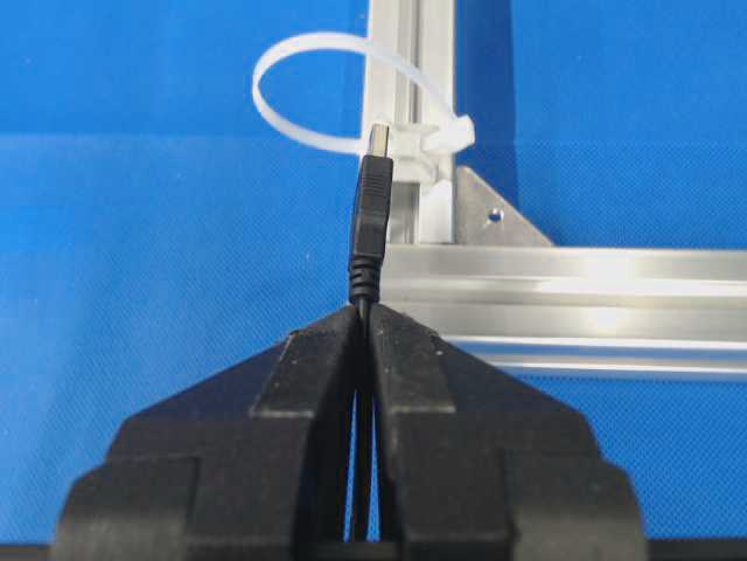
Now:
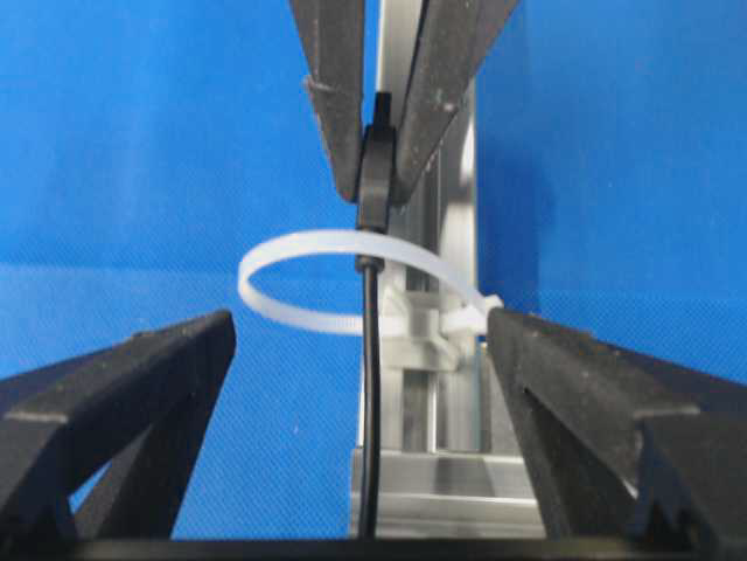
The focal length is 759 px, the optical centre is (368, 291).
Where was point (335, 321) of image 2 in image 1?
[335, 142]
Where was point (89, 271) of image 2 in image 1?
[130, 140]
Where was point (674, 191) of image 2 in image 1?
[632, 60]
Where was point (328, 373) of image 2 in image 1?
[334, 212]
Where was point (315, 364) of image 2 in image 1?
[323, 205]
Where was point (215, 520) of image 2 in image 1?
[240, 326]
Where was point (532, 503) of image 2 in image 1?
[502, 282]
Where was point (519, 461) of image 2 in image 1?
[491, 250]
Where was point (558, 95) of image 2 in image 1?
out of view
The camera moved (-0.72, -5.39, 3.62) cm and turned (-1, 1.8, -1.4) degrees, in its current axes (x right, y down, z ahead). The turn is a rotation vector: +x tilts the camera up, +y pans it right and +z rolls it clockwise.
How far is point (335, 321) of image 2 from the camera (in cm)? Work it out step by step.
Same point in image 1: (335, 142)
Lens distortion: small
Corrected for the turn = (335, 142) rotated by (1, -1.8, 1.4) degrees = (315, 127)
Disparity in y = 127 - 321 = -194 px
Pixels from centre = 127 - 291 = -164 px
Depth = (focal length * move down - pixels from centre * move ahead) / disparity = (759 * (-5.39) - (-164) * 3.62) / (-194) = (-4091.01 - (-593.68)) / (-194) = -3497.33 / (-194) = 18.0 cm
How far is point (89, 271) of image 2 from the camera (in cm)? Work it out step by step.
Same point in image 1: (130, 140)
Lens distortion: small
Corrected for the turn = (130, 140) rotated by (1, -1.8, 1.4) degrees = (107, 118)
Disparity in y = 118 - 271 = -153 px
Pixels from centre = 118 - 291 = -173 px
Depth = (focal length * move down - pixels from centre * move ahead) / disparity = (759 * (-5.39) - (-173) * 3.62) / (-153) = (-4091.01 - (-626.26)) / (-153) = -3464.75 / (-153) = 22.6 cm
